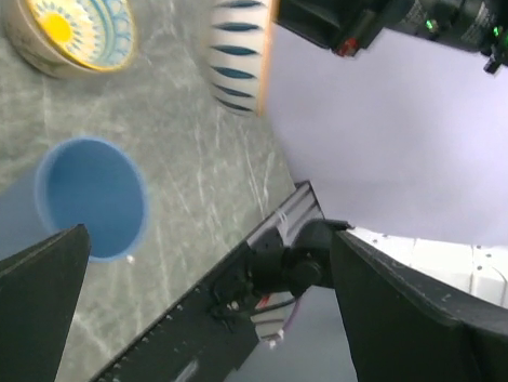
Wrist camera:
- the white bowl seen at x=245, y=1 distance (gripper tips): 18.4 cm
